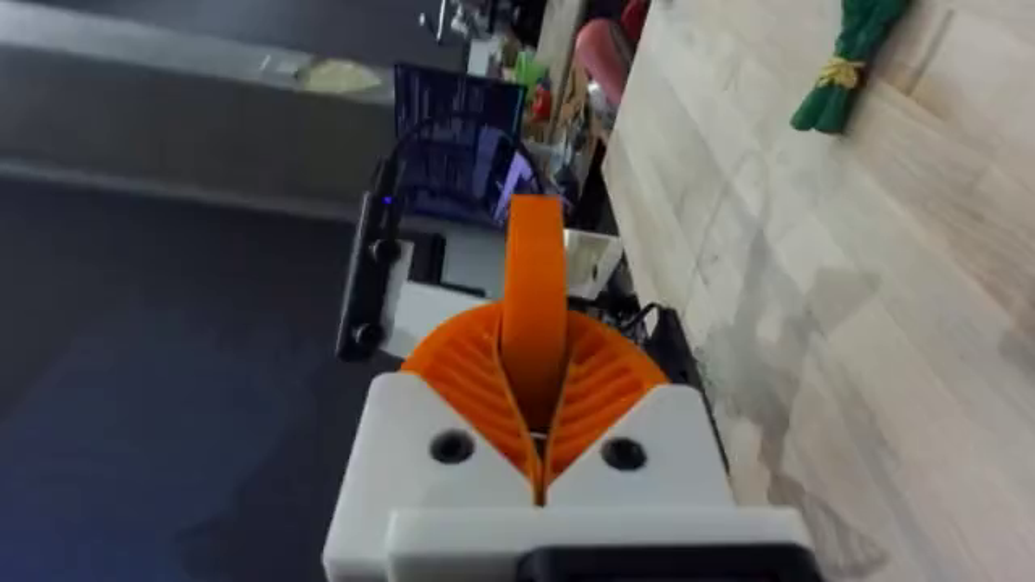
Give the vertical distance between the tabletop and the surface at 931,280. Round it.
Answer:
approx. 0.00 meters
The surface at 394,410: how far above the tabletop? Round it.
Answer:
approx. 0.25 meters
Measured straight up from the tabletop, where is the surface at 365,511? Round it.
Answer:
approx. 0.25 meters
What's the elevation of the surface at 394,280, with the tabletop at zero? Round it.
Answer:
approx. 0.27 meters
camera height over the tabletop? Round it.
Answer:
approx. 0.25 meters
